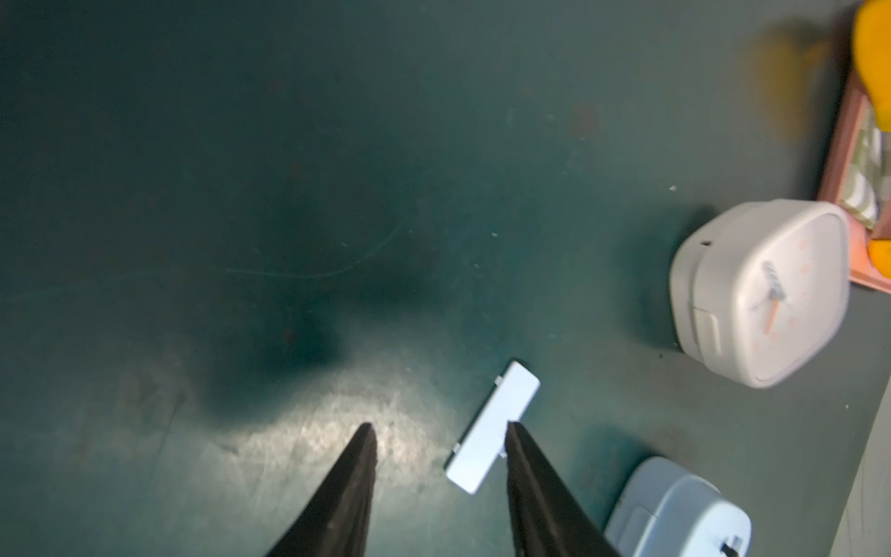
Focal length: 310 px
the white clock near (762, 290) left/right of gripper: Right
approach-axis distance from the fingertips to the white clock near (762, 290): 72 mm
